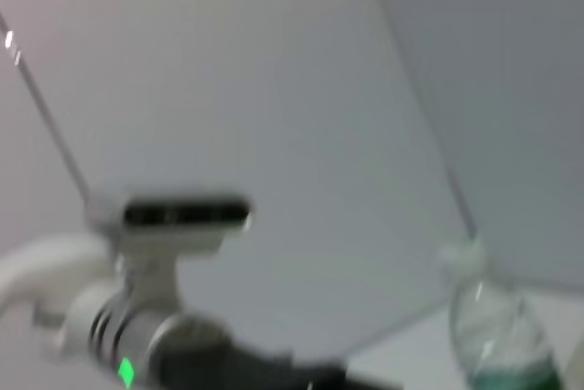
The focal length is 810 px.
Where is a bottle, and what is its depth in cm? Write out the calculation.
Location: (502, 350)
Edges: (471, 388), (552, 355)
Apparent size = sqrt((552 - 471)^2 + (388 - 355)^2) = 87 px
Actual size: about 5.5 cm
Distance from the camera = focal length * actual size / apparent size = 810 * 5.5 / 87 = 51.2 cm
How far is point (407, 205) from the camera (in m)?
1.01
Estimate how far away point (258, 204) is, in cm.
93.1
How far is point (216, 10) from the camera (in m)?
0.91
